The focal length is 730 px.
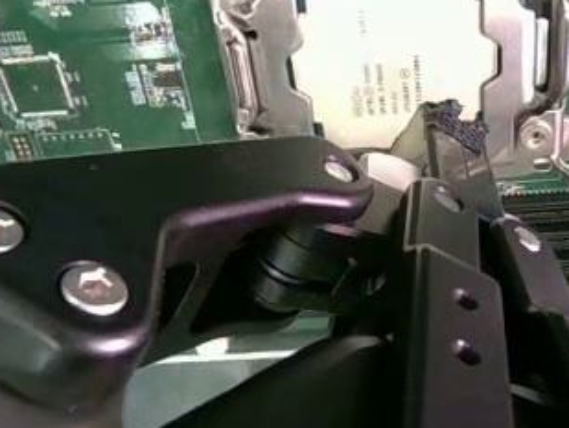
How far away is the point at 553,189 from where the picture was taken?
0.19 meters

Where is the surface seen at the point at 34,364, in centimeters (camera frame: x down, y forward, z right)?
(1.5, 7.5, -2.4)

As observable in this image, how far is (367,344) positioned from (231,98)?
109 mm

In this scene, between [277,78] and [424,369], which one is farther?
[277,78]

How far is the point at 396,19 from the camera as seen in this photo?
0.542 feet

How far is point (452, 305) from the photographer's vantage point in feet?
0.30

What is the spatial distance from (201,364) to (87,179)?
0.462 feet

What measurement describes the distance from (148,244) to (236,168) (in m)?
0.02

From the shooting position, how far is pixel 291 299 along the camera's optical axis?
0.11 m

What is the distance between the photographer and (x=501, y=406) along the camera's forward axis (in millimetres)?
78

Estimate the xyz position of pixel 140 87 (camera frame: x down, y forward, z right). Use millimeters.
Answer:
(-32, 192, -36)

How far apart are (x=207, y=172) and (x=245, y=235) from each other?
11 millimetres

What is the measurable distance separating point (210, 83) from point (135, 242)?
0.358 feet

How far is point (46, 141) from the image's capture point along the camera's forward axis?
0.21 metres

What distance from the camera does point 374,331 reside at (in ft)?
0.31

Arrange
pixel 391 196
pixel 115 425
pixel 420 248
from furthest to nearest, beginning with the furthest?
pixel 391 196 → pixel 420 248 → pixel 115 425

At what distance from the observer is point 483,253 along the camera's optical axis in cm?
11.5

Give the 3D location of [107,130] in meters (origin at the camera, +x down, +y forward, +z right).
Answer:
(-0.022, 0.201, -0.046)

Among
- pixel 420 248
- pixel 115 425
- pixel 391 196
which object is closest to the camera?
pixel 115 425

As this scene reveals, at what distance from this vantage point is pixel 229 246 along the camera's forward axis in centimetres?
10.3

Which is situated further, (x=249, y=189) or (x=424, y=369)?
(x=249, y=189)

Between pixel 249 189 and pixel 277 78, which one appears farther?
pixel 277 78
